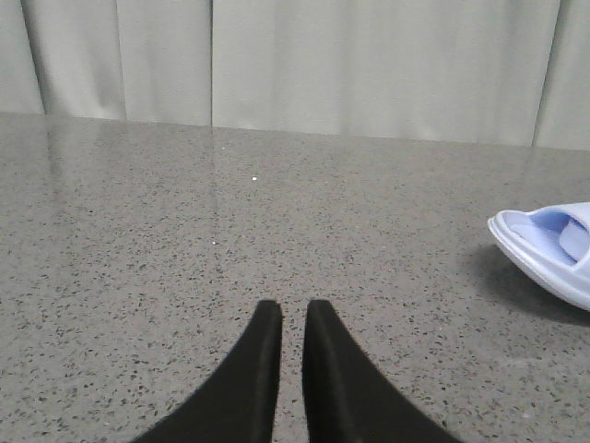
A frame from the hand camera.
Between pixel [36, 269] and pixel [477, 134], the nearer to the camera turns out to be pixel [36, 269].
From where the picture was taken, pixel [379, 419] is about 6.7 centimeters away.
Comparing pixel [431, 309] and pixel [88, 423], the more distant object is pixel [431, 309].
Measured from the camera, pixel [100, 240] is 32.8 centimeters away.
The depth of pixel [355, 288] is 28.7 centimeters.
